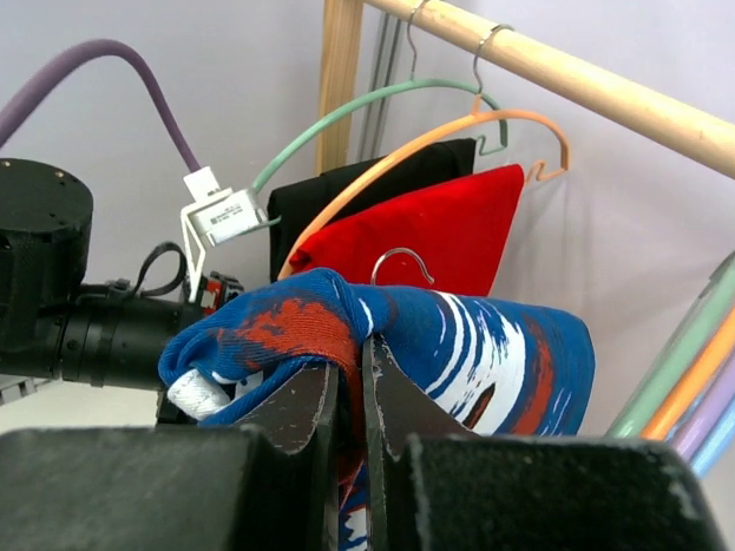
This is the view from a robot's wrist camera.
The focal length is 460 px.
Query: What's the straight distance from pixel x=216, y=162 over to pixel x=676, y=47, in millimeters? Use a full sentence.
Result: The Euclidean distance from pixel x=216, y=162 to pixel x=676, y=47 measures 597 millimeters.
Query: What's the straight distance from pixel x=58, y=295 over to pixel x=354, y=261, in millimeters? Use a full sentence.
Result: The Euclidean distance from pixel x=58, y=295 to pixel x=354, y=261 measures 246 millimeters.
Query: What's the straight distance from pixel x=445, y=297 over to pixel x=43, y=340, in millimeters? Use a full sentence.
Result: The Euclidean distance from pixel x=445, y=297 to pixel x=43, y=340 measures 210 millimeters.
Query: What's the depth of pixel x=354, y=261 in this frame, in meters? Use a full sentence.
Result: Looking through the camera, pixel x=354, y=261 is about 0.427 meters away.
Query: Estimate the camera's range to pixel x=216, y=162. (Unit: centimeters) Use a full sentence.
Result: The depth of pixel x=216, y=162 is 70.1 centimeters.
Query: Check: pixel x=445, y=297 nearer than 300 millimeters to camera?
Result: Yes.
